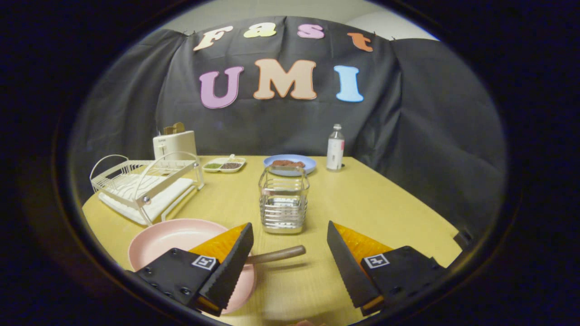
Q1. Camera-wise, pixel (x=301, y=197) or pixel (x=273, y=98), which is closer?
A1. Pixel (x=301, y=197) is in front.

Q2. More than 20 inches between the camera and pixel (x=400, y=131)?
A2. Yes.

Q3. How far away does pixel (x=408, y=128) sit from the point where this was shot? No need to be exact.
A3. It's 27 inches away.

Q4. Pixel (x=304, y=232) is how far from the camera? No need to be exact.
A4. I'd say 9 inches.

Q5. Is pixel (x=370, y=242) at less than 2 inches from the camera?
A5. No.

Q6. What's the z-distance of pixel (x=403, y=102) from the camera? No need to be exact.
A6. I'd say 27 inches.

Q7. What distance separates pixel (x=408, y=128) from pixel (x=301, y=197)? No need to be exact.
A7. It's about 37 inches.

Q8. What distance separates pixel (x=403, y=102) from pixel (x=304, y=232)? No need to be exact.
A8. About 42 inches apart.

